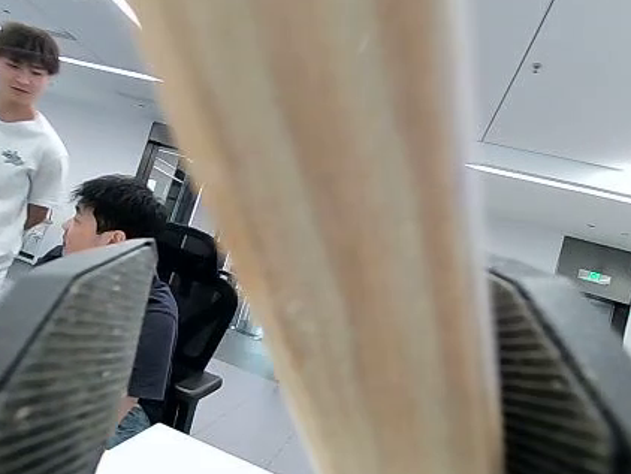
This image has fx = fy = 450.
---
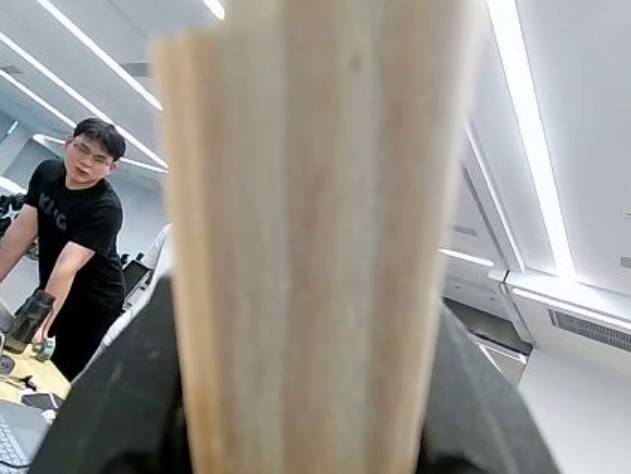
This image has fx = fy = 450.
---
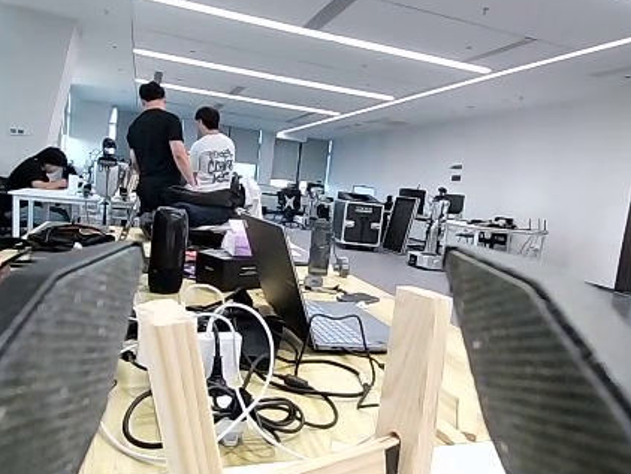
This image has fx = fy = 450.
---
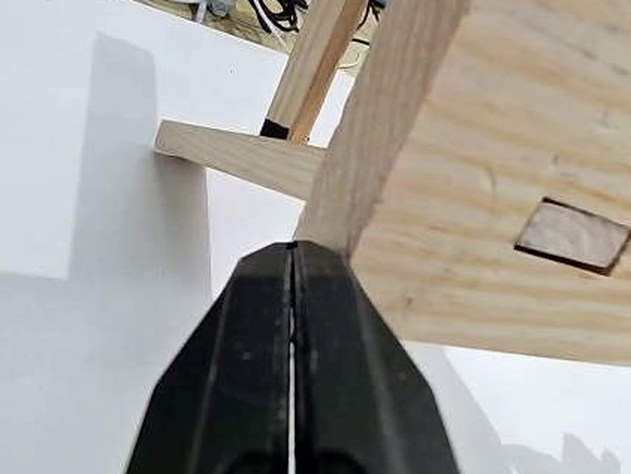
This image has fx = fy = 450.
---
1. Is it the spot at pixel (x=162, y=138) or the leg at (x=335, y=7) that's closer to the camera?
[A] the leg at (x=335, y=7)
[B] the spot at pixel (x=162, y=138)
A
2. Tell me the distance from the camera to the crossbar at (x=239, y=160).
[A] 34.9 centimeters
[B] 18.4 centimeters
B
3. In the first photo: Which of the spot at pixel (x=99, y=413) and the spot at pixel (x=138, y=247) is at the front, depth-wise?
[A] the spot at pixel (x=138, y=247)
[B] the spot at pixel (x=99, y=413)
B
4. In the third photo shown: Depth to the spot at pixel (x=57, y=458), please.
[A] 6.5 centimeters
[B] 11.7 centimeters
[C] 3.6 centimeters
A
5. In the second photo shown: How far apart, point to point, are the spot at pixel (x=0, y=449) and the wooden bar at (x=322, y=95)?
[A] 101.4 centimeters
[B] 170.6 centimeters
A
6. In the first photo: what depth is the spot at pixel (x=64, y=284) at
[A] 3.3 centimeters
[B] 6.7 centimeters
B
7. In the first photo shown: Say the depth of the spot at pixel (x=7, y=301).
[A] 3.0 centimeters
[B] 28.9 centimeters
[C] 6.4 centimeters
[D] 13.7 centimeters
C
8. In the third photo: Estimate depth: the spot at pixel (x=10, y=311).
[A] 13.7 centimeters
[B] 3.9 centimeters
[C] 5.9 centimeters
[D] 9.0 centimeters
C
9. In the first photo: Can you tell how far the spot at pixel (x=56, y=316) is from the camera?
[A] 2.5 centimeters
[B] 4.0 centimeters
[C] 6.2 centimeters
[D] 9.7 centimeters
C
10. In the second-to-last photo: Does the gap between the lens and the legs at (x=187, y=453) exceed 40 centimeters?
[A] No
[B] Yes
A
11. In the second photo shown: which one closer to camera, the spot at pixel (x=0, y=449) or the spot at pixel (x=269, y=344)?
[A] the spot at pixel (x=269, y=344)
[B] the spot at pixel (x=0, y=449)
A
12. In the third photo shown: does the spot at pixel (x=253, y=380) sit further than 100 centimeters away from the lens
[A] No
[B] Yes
A
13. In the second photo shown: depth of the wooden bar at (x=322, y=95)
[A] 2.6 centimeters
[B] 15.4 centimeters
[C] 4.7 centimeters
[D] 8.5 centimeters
C
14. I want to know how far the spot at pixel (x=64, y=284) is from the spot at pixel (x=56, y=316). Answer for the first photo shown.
0.6 centimeters
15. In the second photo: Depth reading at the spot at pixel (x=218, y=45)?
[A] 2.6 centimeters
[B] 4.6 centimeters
B
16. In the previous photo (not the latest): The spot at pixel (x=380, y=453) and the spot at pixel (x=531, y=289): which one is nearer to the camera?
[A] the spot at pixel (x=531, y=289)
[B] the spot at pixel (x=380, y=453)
A
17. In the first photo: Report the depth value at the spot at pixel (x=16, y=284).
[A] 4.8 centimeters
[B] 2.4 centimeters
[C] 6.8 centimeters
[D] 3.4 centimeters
C
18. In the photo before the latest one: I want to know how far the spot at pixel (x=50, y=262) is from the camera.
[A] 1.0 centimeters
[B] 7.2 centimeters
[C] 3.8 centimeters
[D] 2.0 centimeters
B
